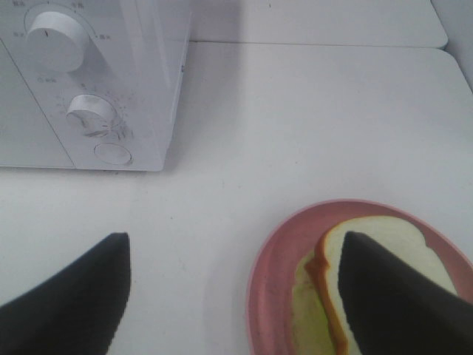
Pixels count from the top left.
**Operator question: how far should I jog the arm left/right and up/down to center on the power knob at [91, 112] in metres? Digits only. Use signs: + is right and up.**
(-0.113, 0.004)

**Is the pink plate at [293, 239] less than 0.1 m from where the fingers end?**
No.

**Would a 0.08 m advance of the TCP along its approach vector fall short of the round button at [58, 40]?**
Yes.

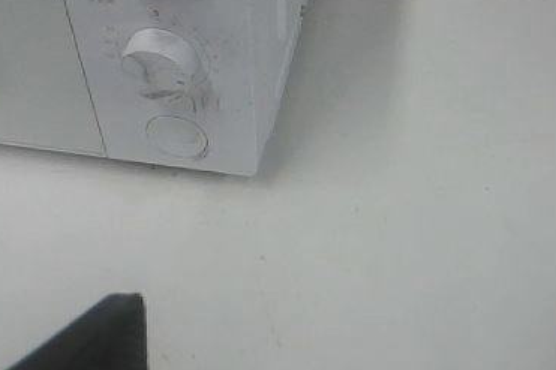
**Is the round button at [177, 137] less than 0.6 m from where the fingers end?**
Yes.

